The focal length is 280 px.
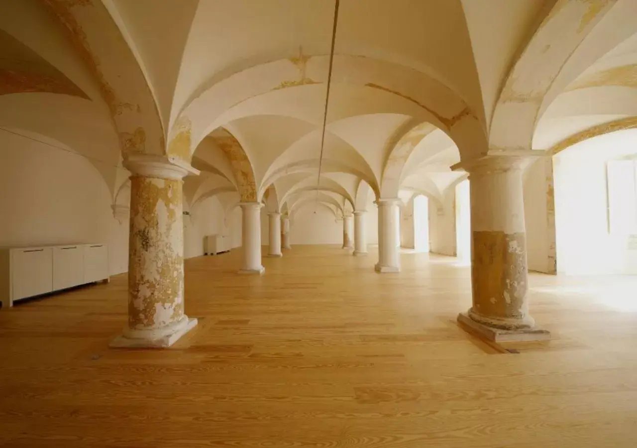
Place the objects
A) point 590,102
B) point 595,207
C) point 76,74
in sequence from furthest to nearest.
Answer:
point 595,207 → point 590,102 → point 76,74

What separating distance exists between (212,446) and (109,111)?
3.48 meters

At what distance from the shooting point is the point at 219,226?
1758 cm

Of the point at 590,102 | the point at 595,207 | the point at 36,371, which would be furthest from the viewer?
the point at 595,207

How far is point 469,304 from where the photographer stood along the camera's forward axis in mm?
4660

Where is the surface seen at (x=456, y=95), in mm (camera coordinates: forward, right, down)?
(3516, 1748, -1622)

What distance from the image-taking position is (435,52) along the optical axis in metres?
3.29

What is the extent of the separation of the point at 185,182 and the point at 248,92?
32.4ft

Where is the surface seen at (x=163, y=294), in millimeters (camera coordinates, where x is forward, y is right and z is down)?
(3199, -1780, 817)

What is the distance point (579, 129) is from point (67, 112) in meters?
11.5

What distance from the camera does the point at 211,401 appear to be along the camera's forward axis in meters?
2.12

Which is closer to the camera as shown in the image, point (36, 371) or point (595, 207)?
point (36, 371)

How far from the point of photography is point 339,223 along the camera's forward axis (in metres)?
25.4

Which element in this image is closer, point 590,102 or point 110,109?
point 110,109

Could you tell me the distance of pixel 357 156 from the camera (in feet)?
26.4

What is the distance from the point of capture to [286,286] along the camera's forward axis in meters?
6.41

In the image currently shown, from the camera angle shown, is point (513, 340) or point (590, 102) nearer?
point (513, 340)

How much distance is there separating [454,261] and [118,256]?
12.2m

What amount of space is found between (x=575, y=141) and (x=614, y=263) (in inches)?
146

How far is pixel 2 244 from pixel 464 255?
14.4 metres

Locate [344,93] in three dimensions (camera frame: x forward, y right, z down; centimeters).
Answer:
(491, 45, -231)

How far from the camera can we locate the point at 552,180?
782 cm

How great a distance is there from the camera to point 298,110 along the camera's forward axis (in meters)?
5.55
